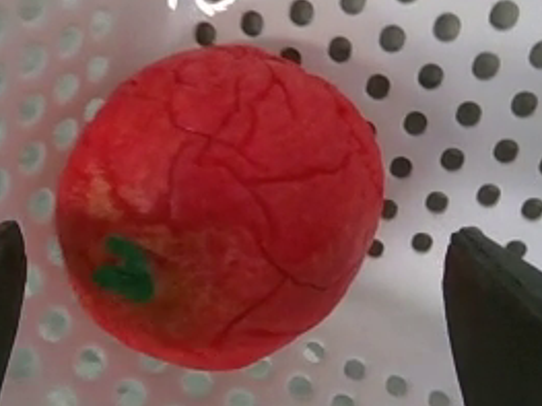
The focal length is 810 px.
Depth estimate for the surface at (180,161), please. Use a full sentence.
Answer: The distance between the camera and the surface at (180,161) comes out to 0.142 m.
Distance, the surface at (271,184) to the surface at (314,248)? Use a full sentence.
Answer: In the real scene, the surface at (271,184) and the surface at (314,248) are separated by 0.015 m, point to point.
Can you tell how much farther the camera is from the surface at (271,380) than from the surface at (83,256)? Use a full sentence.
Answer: Along the optical axis, the surface at (271,380) is offset behind the surface at (83,256) by 0.045 m.
